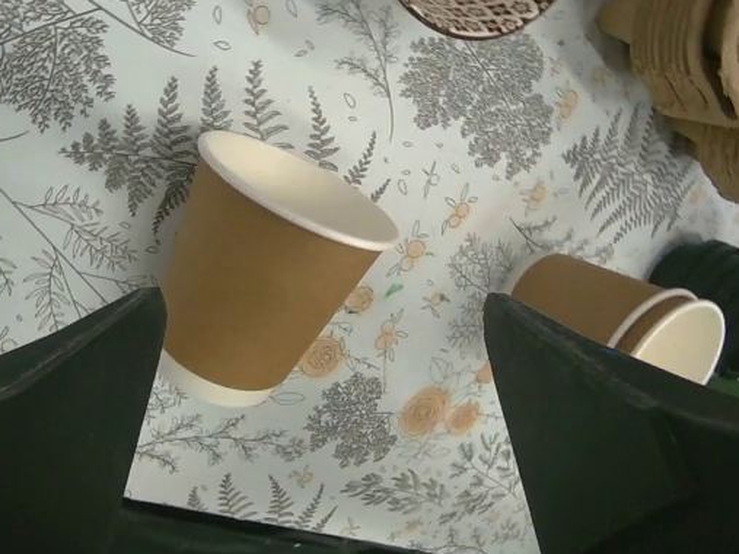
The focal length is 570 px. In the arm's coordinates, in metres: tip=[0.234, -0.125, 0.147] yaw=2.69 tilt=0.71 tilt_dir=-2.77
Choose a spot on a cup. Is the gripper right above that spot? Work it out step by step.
Cup: pixel (277, 238)
Where the gripper would land: (236, 233)
Offset right in the picture ≈ 0.010 m
Offset up in the picture ≈ 0.000 m
Picture right, in the arm's axes = (cos(yaw), sin(yaw)) = (cos(2.69), sin(2.69)) = (-0.900, 0.436)
Picture up, in the arm's axes = (-sin(yaw), cos(yaw)) = (-0.436, -0.900)
Move = offset right × picture right + offset up × picture up = 0.010 × (-0.900, 0.436) + 0.000 × (-0.436, -0.900) = (-0.009, 0.004) m
New position = tip + move = (0.234, -0.125) + (-0.009, 0.004) = (0.225, -0.121) m
Length of the move = √((-0.009)² + 0.004²) = 0.010 m
Lined up (within 0.02 m)? 0.010 < 0.02, so yes
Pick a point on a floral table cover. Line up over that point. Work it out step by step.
Floral table cover: pixel (70, 26)
Where the gripper would land: (236, 233)
Offset right in the picture ≈ -0.035 m
Offset up in the picture ≈ 0.066 m
Picture right, in the arm's axes = (cos(yaw), sin(yaw)) = (cos(2.69), sin(2.69)) = (-0.900, 0.436)
Picture up, in the arm's axes = (-sin(yaw), cos(yaw)) = (-0.436, -0.900)
Move = offset right × picture right + offset up × picture up = -0.035 × (-0.900, 0.436) + 0.066 × (-0.436, -0.900) = (0.003, -0.075) m
New position = tip + move = (0.234, -0.125) + (0.003, -0.075) = (0.237, -0.200) m
Length of the move = √(0.003² + (-0.075)²) = 0.075 m
Already lined up (within 0.02 m)? 0.075 ≥ 0.02, so no
